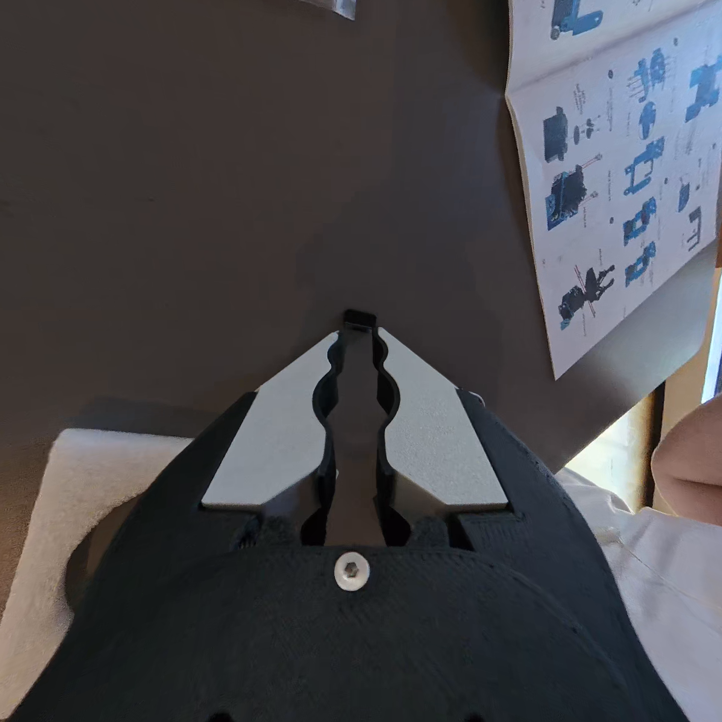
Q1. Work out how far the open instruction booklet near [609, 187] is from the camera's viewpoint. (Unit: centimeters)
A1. about 23.4 centimetres

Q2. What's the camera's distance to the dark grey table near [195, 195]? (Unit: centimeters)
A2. about 12.0 centimetres

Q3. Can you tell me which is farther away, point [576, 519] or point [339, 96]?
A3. point [339, 96]

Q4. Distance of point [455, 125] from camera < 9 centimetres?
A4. no

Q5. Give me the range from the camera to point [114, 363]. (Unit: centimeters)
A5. about 12.1 centimetres

